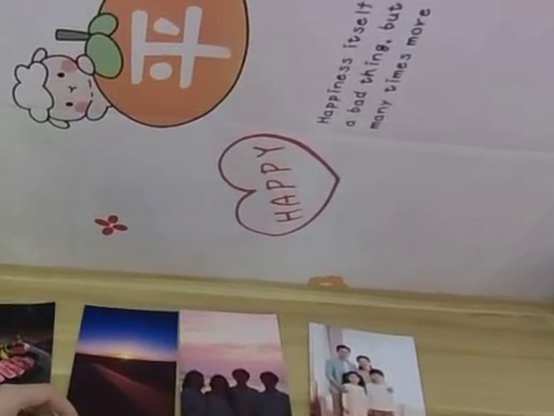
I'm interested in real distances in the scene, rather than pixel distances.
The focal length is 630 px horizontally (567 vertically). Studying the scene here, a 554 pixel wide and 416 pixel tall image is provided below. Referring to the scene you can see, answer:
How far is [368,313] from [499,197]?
18.3cm

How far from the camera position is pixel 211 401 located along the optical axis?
0.591 meters

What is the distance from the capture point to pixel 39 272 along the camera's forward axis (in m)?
0.677

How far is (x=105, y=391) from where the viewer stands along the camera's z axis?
57.0 centimetres

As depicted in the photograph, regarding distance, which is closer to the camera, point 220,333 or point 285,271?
point 220,333

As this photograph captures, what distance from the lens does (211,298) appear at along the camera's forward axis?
27.72 inches

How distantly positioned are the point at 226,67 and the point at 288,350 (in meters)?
0.317

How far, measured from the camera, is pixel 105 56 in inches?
20.28

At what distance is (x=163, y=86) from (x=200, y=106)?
0.130 ft

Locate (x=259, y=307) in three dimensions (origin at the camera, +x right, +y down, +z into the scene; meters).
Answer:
(-0.018, 0.120, 0.708)

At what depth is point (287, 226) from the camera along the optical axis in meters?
0.679

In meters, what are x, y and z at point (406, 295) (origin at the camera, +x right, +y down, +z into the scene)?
(0.138, 0.110, 0.777)

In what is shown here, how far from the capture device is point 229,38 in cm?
52.5

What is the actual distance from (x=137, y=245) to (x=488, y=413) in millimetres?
374

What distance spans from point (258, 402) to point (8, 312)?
0.903ft

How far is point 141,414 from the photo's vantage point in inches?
21.96

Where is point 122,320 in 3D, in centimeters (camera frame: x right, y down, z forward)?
(-15.7, 13.2, 65.0)

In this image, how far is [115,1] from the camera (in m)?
0.486

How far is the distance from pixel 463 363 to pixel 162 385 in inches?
11.88
